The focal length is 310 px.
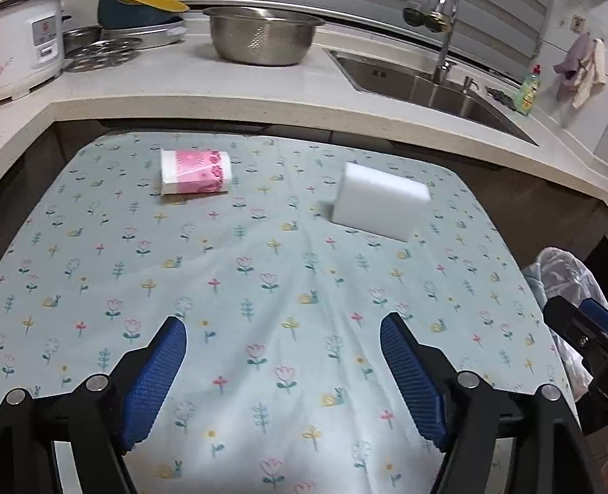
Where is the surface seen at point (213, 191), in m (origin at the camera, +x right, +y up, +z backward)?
(-0.108, 0.067, -0.364)

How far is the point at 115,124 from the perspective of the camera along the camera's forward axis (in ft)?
1.410

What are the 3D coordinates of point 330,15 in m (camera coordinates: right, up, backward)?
(0.101, 0.747, -0.819)

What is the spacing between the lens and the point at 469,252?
1.250 ft

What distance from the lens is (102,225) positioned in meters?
0.308

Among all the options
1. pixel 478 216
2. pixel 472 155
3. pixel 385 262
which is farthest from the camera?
pixel 472 155

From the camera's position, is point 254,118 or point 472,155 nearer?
point 254,118

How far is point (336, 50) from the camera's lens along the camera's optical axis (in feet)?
2.768

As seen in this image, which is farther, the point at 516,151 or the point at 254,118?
the point at 516,151

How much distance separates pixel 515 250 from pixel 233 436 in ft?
3.198

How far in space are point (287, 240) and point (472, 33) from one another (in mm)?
1166

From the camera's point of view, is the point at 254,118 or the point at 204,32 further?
the point at 204,32

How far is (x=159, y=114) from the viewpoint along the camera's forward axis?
42.8 cm

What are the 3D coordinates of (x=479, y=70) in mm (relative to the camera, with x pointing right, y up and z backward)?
(713, 684, -965)

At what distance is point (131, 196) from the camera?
35.0 cm

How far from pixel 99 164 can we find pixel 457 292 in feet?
1.685

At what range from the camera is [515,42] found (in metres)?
0.868

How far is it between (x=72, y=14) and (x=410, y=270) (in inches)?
45.52

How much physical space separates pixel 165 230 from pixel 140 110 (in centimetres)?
24.7

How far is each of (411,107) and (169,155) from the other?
461 mm

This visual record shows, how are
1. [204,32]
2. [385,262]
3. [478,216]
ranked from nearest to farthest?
[385,262] < [478,216] < [204,32]

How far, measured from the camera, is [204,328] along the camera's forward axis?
25.1 cm

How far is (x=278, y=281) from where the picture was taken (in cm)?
30.0
